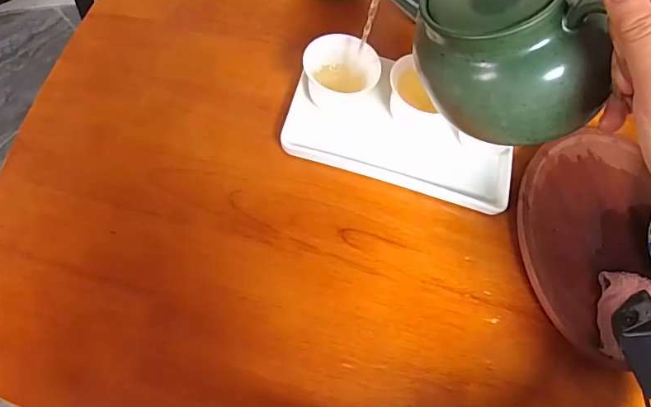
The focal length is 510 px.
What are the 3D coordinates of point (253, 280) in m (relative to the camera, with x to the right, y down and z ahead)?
(-0.056, 0.059, 0.390)

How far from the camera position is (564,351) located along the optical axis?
1.339 ft

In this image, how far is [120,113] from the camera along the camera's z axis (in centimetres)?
41.9

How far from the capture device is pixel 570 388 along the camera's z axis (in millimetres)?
396

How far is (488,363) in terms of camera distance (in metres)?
0.394

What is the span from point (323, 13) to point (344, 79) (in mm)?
138

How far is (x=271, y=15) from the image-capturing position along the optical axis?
493 millimetres

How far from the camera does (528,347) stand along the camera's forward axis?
40.4cm

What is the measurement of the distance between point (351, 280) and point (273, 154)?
4.91 inches

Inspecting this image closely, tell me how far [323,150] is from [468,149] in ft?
0.435

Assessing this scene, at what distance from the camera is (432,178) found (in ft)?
1.444

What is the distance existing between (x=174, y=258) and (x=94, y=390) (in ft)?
0.396

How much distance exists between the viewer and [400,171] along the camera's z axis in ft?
1.438

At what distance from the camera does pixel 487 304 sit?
0.412 metres

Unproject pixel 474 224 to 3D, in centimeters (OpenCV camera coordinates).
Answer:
(13.2, 1.7, 43.7)

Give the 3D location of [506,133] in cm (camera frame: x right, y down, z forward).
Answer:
(9.7, -4.0, 26.1)
